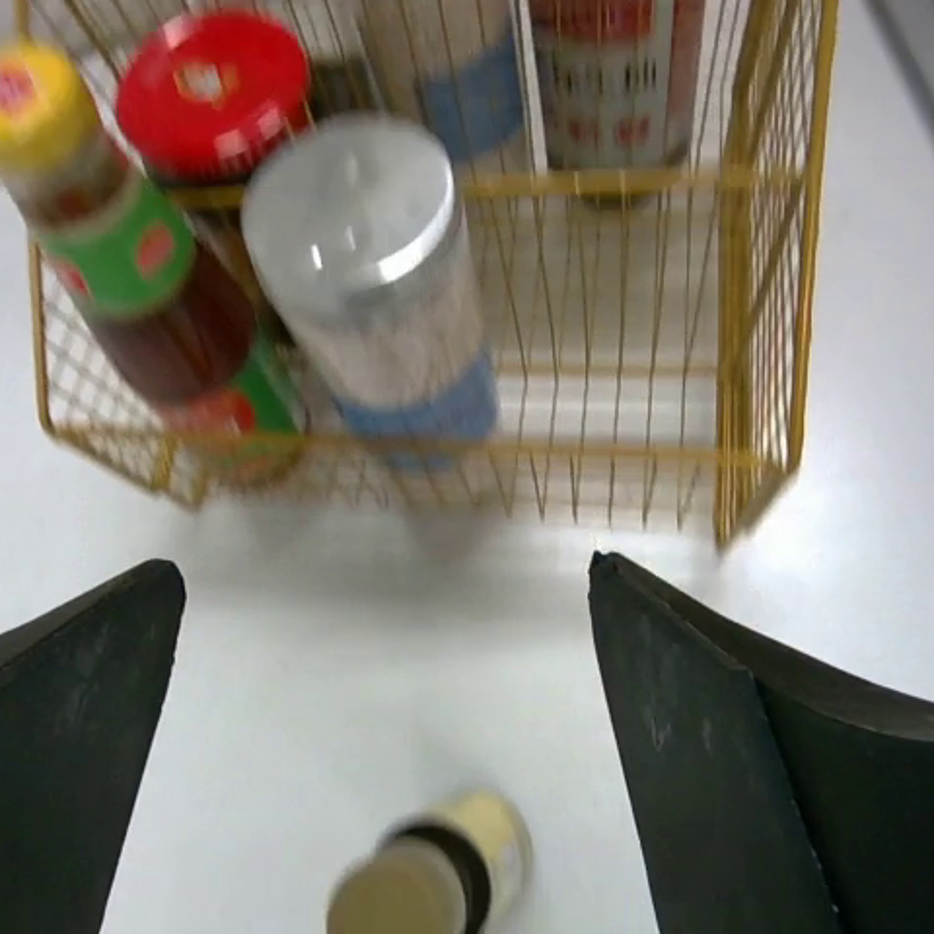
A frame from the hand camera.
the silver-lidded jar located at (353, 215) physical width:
5cm
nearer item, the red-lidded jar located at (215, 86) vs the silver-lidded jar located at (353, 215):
The silver-lidded jar
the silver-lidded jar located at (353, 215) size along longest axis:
10cm
